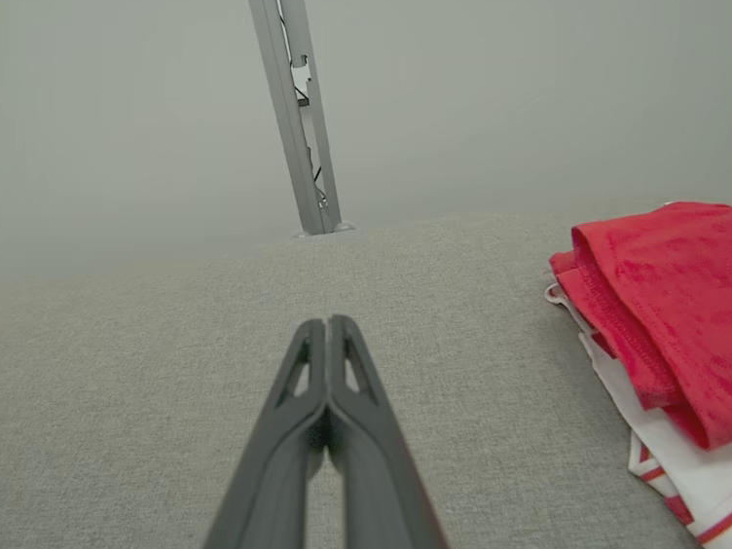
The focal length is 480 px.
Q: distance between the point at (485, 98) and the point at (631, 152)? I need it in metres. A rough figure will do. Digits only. 0.24
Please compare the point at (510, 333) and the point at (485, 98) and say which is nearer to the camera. point at (510, 333)
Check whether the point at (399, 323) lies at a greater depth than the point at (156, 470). yes
